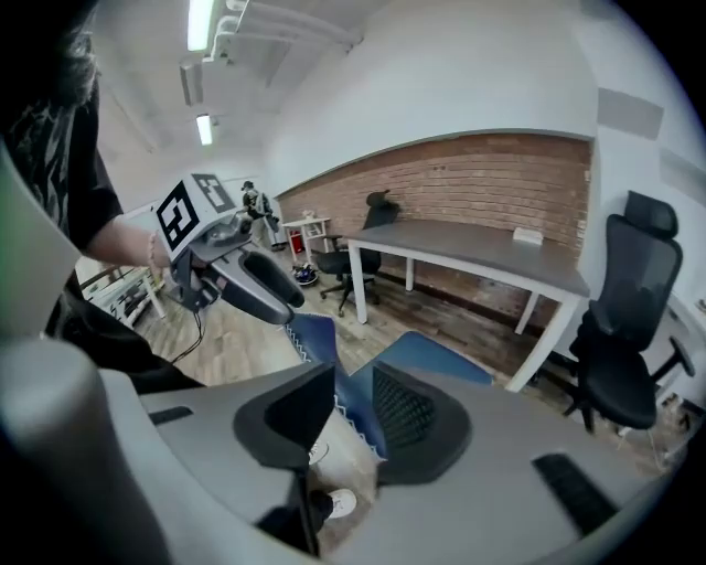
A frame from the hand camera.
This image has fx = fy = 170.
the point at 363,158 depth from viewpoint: 5 feet
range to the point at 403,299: 5 feet
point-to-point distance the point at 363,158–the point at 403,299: 5 feet
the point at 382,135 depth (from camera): 4 feet
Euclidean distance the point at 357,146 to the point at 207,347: 8 feet
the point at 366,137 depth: 4 feet
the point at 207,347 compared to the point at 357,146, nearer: The point at 207,347
